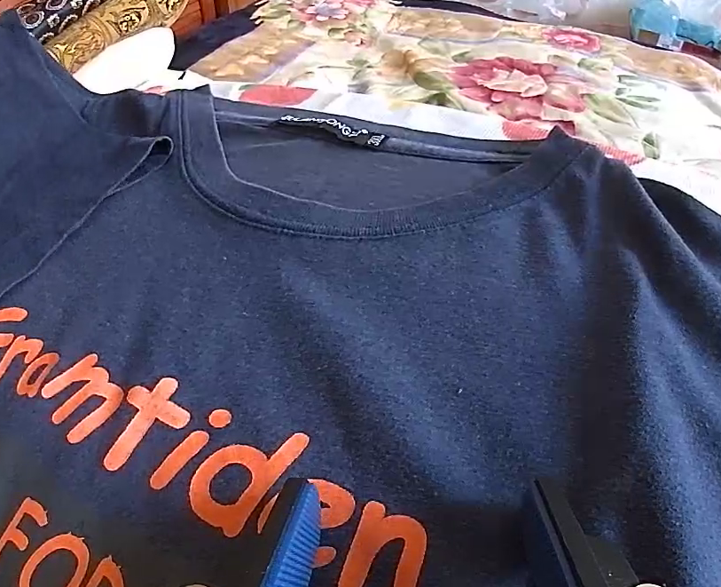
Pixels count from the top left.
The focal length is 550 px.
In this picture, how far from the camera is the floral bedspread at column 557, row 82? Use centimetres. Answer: ~92.2 cm
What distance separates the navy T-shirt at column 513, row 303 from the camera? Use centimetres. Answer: ~17.3 cm
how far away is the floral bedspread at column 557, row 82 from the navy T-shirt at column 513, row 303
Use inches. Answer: ~35.6 in
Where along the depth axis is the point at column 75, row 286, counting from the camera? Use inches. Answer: ~7.9 in
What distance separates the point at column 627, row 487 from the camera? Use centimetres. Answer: ~12.0 cm
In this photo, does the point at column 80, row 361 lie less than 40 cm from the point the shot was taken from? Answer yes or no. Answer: yes
